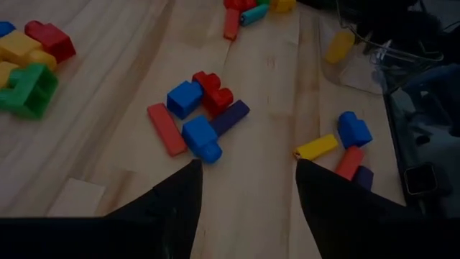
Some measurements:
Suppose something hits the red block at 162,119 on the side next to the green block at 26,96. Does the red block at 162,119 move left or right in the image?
Right.

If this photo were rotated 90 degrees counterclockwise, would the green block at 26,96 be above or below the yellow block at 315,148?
Below.

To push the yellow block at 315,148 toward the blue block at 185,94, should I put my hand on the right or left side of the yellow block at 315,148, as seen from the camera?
Right.

